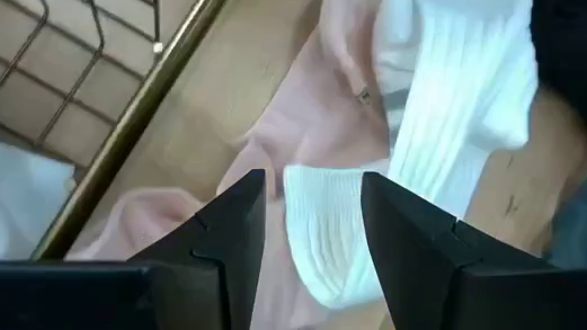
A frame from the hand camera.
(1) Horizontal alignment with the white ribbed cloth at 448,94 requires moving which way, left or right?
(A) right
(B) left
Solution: (A) right
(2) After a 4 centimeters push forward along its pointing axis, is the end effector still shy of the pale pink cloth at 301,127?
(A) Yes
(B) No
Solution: (A) Yes
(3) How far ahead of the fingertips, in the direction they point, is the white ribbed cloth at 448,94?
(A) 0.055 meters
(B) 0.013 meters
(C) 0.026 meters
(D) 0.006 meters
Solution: (A) 0.055 meters
